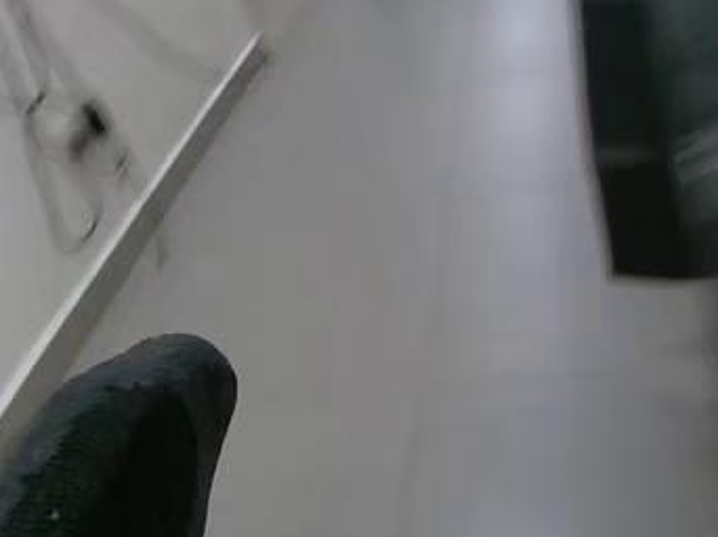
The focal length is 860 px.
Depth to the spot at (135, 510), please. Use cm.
The camera is 7.5 centimetres from the spot at (135, 510).

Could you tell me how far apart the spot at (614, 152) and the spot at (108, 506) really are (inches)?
Around 37.3 inches, point to point.

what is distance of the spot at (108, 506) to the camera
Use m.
0.072 metres.

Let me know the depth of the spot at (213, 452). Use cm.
9.6 centimetres or so.

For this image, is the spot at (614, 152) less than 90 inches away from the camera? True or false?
True

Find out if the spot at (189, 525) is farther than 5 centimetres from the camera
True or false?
True

